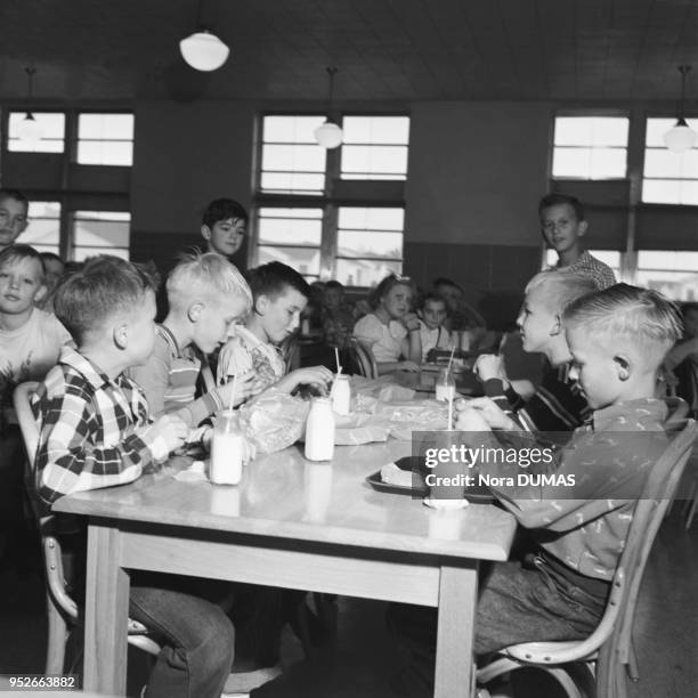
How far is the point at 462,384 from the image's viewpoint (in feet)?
13.3

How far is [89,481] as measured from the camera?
156 cm

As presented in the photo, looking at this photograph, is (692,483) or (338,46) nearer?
(692,483)

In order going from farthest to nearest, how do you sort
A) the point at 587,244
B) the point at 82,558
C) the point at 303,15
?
the point at 587,244
the point at 303,15
the point at 82,558

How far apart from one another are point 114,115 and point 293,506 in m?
10.4

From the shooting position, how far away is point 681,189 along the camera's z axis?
31.7 ft

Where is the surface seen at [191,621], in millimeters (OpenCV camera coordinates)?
(-288, 496, 1666)

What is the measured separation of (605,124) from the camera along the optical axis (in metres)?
9.90

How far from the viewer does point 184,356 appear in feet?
8.79

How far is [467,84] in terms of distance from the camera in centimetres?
930

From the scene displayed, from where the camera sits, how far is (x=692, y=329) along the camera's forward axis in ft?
19.6

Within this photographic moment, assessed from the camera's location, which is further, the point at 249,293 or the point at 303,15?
the point at 303,15

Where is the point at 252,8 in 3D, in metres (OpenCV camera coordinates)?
(-0.75, -2.65, 7.12)

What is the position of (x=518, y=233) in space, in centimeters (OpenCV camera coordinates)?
(182, -125, 984)

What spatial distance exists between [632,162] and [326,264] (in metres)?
3.55

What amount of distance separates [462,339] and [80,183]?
6.48 m

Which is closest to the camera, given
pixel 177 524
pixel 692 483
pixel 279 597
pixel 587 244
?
pixel 177 524

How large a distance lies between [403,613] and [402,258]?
339 inches

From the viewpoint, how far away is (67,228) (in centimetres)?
1122

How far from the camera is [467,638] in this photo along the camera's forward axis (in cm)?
142

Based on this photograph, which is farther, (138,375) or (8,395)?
(8,395)

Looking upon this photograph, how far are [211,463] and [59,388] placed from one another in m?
0.32

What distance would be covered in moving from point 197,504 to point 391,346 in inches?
169
